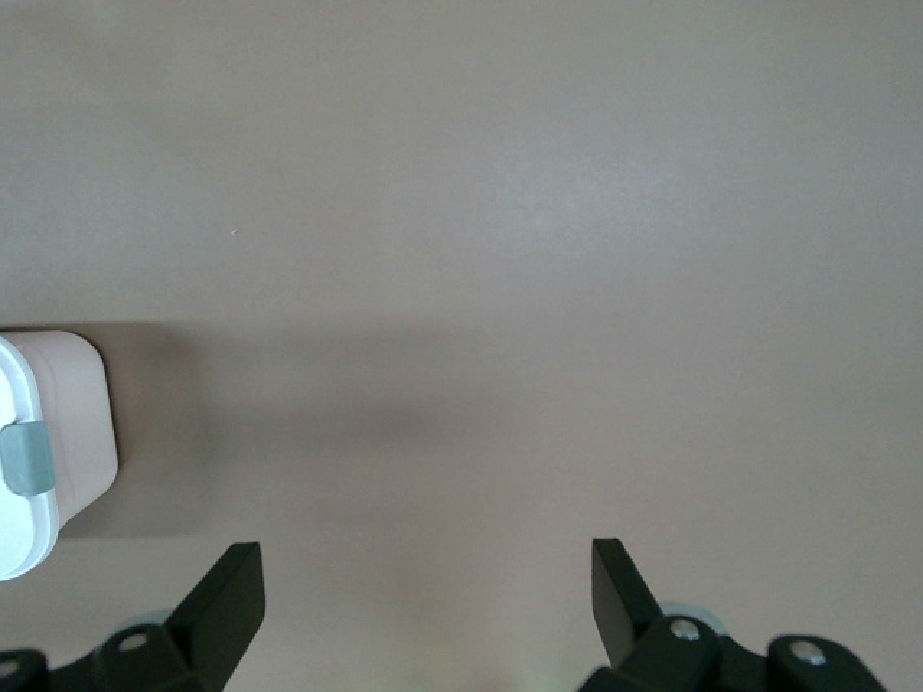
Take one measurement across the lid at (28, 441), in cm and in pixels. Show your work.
Real size ≈ 18.7 cm
Edges: (28, 368), (28, 570)
Size in the image = 570 - 368 = 202 px
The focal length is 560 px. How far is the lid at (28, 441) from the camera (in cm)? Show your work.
Distance from the camera = focal length × real size / size in the image = 560 × 18.7 / 202 = 51.8 cm
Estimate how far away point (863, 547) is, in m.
0.627
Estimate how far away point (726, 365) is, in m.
0.599
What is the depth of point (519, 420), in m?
0.618
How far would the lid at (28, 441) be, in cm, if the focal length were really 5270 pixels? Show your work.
Distance from the camera = focal length × real size / size in the image = 5270 × 18.7 / 202 = 487.9 cm
